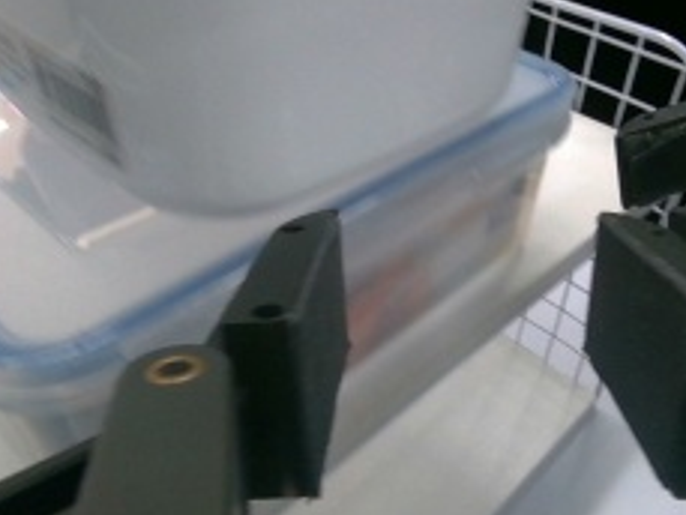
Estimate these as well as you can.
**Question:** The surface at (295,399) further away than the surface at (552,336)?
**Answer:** No.

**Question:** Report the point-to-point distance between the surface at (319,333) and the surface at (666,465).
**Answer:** 50 mm.

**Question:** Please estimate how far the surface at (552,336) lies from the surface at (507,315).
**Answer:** 271 mm.

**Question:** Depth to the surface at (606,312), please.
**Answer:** 98 mm.

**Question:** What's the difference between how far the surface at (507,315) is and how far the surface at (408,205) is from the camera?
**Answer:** 61 mm.

